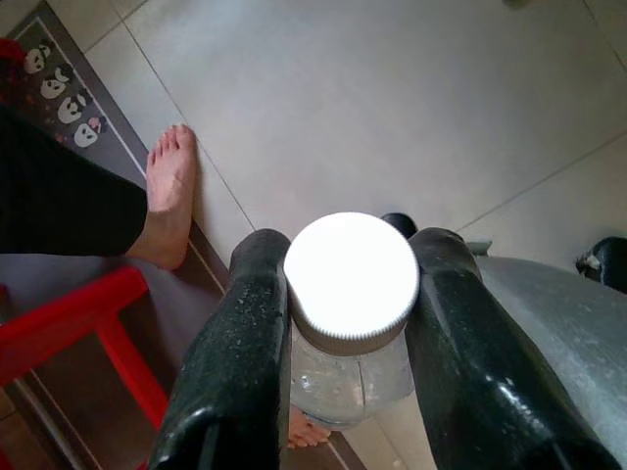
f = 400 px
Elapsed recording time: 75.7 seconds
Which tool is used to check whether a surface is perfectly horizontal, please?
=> A spirit level
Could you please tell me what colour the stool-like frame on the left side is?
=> Bright red
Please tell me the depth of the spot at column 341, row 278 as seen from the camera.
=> approx. 3.2 in
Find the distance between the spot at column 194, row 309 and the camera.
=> approx. 27.4 in
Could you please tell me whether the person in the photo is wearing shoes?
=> No, the person's feet are bare.
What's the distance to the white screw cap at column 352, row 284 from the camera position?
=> approx. 3.1 in
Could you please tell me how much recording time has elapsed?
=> The elapsed recording time is 75.7 seconds.
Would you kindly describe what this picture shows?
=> A black two-fingered gripper holds a clear bottle with a white cap above a pale tiled floor, with a person's bare feet, a mat and a red piece of furniture nearby.
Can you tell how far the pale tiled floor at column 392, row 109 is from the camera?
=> approx. 24.3 in
